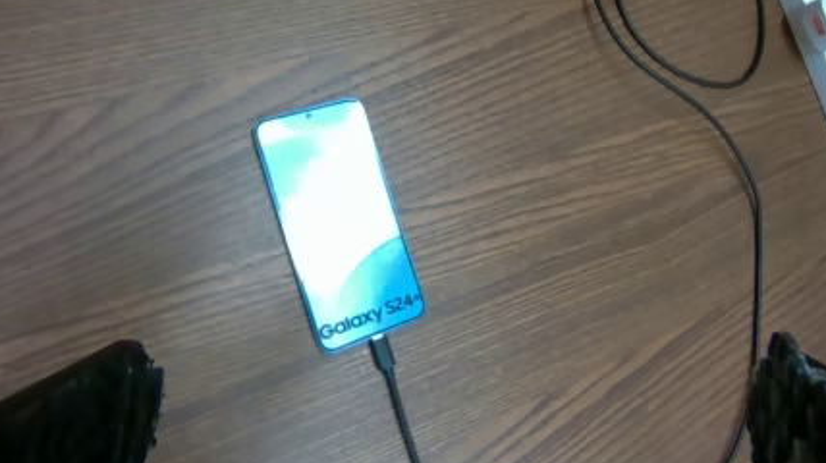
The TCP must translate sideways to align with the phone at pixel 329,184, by 9.1 cm left.
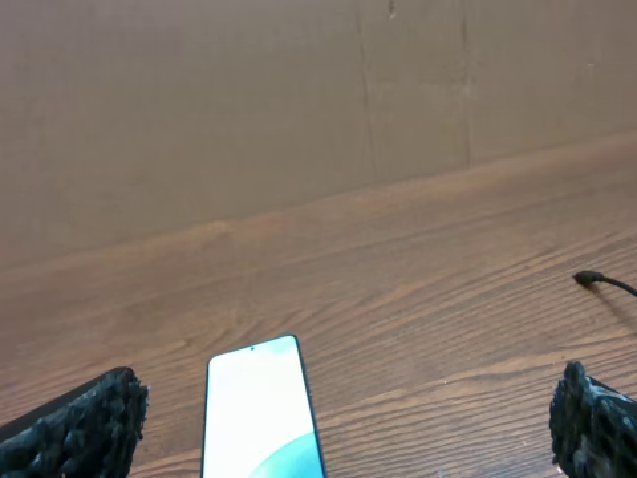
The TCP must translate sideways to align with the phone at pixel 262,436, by 6.1 cm left.
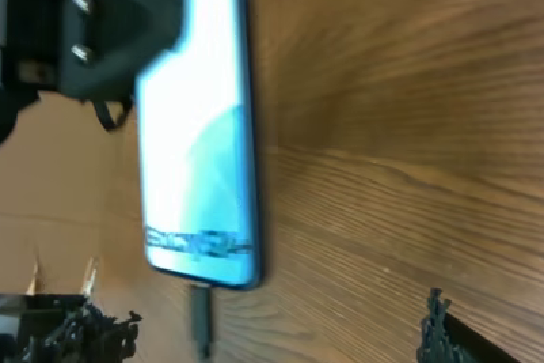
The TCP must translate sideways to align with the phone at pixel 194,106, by 2.7 cm left.
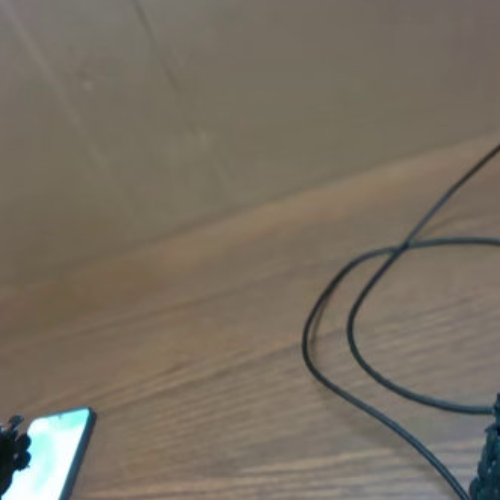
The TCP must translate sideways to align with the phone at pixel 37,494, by 18.2 cm left.
